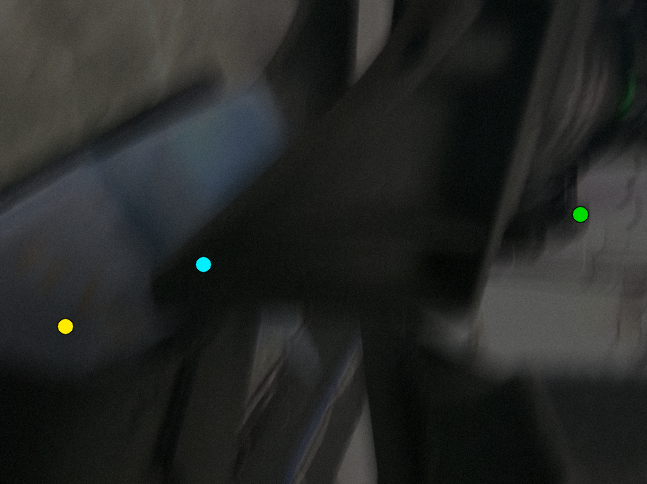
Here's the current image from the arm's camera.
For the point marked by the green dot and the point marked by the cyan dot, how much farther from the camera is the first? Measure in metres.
0.230 meters
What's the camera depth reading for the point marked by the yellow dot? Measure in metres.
0.114 meters
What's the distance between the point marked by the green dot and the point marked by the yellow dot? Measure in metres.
0.356 meters
